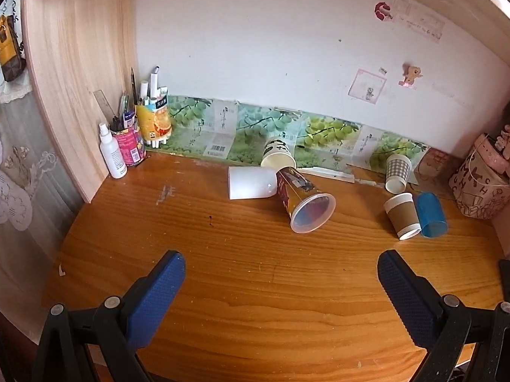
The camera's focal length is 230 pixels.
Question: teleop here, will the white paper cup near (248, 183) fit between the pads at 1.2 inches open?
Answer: nope

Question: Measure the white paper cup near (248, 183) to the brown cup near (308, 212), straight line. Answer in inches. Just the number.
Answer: 5.0

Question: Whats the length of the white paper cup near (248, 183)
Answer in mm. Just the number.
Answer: 90

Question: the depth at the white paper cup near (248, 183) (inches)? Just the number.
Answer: 16.5

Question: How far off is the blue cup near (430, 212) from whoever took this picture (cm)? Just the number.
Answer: 44.3

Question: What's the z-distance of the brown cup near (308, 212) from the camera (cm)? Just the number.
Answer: 43.8

